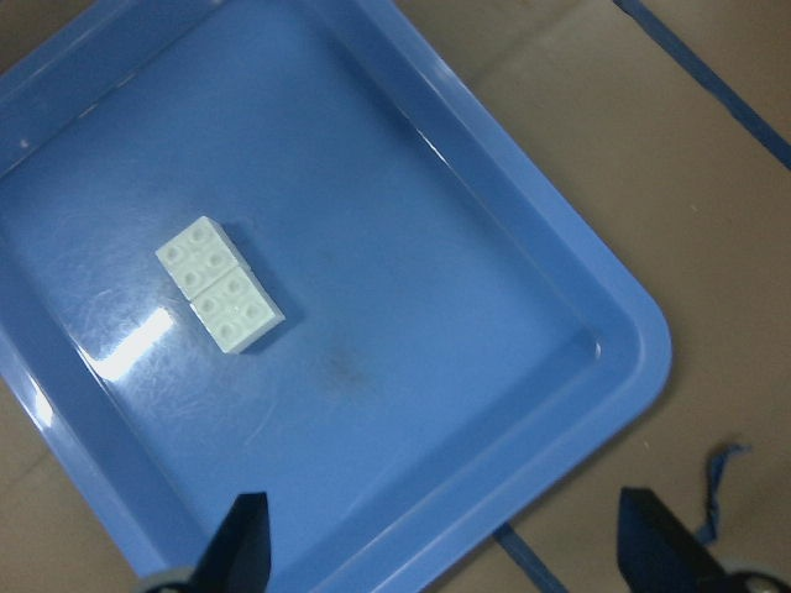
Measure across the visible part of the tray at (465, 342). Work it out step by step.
Actual size ~ 33.1 cm
Edge pixels: (67, 28), (478, 540)
Size in pixels = sqrt((478 - 67)**2 + (540 - 28)**2) = 657 px
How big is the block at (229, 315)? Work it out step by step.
Actual size ~ 3.4 cm
Edge pixels: (208, 331), (263, 290)
Size in pixels = sqrt((263 - 208)**2 + (331 - 290)**2) = 69 px
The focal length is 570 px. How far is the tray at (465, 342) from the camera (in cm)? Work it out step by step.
Distance = focal length * actual size / size in pixels = 570 * 33.1 / 657 = 28.7 cm
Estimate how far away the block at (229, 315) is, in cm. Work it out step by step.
Distance = focal length * actual size / size in pixels = 570 * 3.4 / 69 = 28.1 cm
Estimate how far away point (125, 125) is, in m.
0.324
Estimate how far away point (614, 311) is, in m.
0.268
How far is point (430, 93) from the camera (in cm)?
28.1
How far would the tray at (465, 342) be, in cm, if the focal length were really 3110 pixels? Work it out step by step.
Distance = focal length * actual size / size in pixels = 3110 * 33.1 / 657 = 156.7 cm
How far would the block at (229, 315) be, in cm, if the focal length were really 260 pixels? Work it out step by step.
Distance = focal length * actual size / size in pixels = 260 * 3.4 / 69 = 12.8 cm
